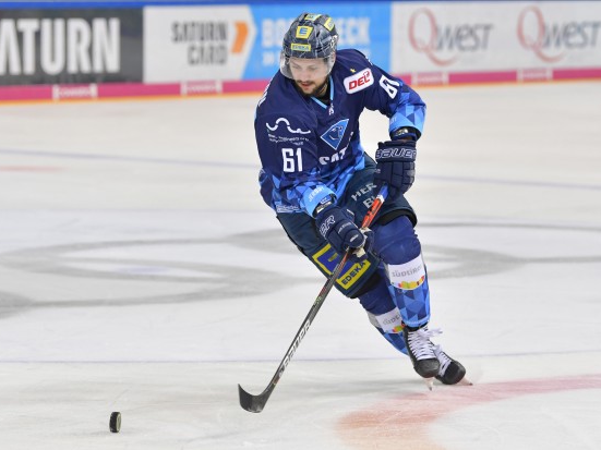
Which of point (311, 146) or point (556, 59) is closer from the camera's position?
point (311, 146)

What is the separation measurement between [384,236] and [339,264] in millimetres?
193

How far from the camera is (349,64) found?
39.2 ft

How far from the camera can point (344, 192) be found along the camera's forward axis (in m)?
12.2

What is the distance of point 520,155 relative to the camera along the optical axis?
29.3m

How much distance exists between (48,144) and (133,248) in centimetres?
1214

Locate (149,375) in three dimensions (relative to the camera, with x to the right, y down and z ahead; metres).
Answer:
(-0.58, 0.58, 12.35)

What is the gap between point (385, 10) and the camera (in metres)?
44.6

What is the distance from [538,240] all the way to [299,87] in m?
7.74

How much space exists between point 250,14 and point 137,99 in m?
2.64

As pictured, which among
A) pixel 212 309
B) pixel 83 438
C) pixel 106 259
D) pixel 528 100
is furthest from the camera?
pixel 528 100

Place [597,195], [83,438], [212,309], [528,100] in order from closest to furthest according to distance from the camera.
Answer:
1. [83,438]
2. [212,309]
3. [597,195]
4. [528,100]

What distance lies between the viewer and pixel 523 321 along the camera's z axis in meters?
14.4

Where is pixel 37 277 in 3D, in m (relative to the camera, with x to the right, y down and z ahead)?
(-1.38, 0.27, 16.92)

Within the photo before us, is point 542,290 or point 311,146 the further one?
point 542,290

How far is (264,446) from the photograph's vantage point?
10.3 meters

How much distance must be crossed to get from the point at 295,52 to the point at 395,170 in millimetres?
629

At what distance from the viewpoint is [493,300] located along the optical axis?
1551cm

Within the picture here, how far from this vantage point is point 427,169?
88.8ft

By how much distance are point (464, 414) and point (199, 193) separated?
1290 cm

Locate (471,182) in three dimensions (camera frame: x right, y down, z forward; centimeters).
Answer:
(134, -33, 2524)

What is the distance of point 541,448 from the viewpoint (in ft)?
33.3
